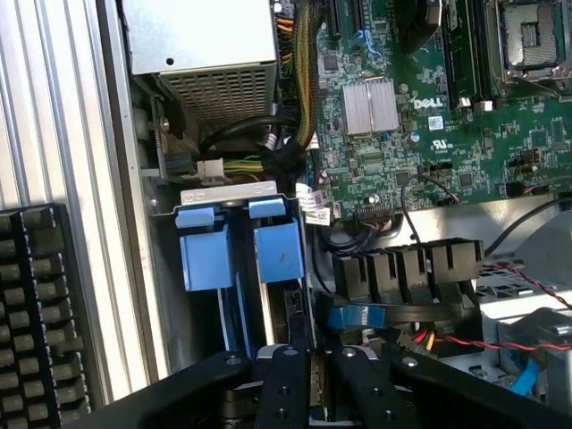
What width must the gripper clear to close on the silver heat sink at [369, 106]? Approx. 0.05 m.
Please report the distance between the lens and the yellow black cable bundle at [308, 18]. Approx. 0.22 m.
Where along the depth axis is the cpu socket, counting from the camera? Approx. 0.31 m.
